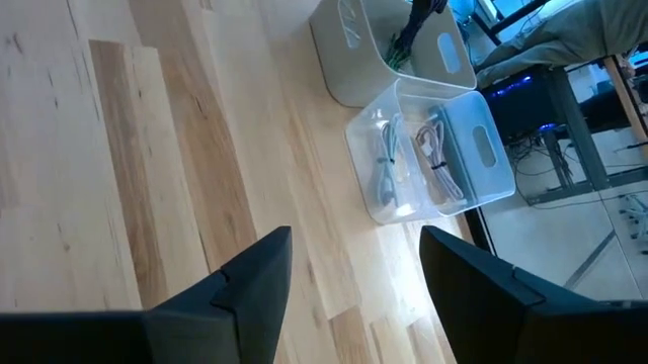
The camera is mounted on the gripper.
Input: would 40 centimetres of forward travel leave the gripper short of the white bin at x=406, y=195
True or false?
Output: False.
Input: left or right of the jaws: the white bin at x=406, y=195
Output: I'd say right.
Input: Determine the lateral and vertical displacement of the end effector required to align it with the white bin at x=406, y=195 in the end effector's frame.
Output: Go 6.1 centimetres right and 6.5 centimetres down.
